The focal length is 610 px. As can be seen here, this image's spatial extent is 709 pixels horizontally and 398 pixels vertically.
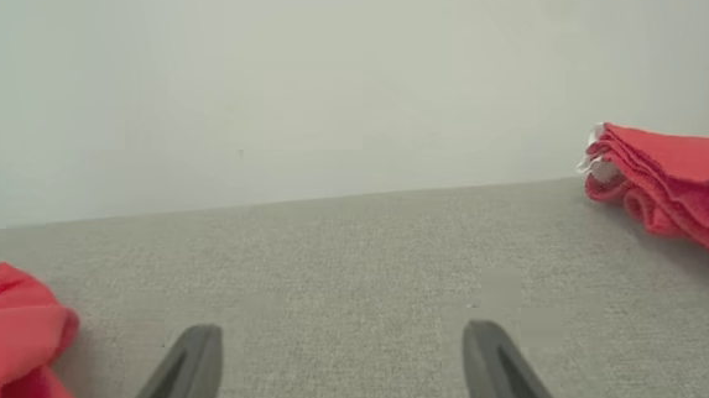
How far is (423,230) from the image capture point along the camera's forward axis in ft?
1.189

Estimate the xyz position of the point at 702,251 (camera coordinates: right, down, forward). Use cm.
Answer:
(18.1, 2.6, 30.8)

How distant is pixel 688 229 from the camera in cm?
28.9

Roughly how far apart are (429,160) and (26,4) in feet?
1.244

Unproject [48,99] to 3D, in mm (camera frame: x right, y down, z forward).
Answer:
(-281, -90, 586)

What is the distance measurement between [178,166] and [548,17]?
0.361 metres

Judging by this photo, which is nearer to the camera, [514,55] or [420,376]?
[420,376]

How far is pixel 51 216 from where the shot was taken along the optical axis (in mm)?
623

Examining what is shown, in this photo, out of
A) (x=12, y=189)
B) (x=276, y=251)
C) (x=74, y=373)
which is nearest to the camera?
(x=74, y=373)

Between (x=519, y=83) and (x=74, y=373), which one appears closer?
(x=74, y=373)

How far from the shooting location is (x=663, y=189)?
30.4 cm

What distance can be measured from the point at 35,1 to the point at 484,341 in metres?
0.580

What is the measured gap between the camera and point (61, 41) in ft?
1.868

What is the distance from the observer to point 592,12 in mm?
546

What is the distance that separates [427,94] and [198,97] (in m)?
0.209

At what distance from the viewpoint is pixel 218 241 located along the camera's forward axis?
37.5 cm

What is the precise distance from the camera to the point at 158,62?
1.878 feet

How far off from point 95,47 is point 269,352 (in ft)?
1.367

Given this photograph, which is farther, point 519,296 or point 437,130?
point 437,130

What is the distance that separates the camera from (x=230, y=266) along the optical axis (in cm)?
33.8

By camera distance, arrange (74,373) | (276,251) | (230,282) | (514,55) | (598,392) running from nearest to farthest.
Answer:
(598,392)
(74,373)
(230,282)
(276,251)
(514,55)

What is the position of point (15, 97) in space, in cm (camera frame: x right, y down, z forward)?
(-31.2, -9.3, 58.6)

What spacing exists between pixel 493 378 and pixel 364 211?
311mm
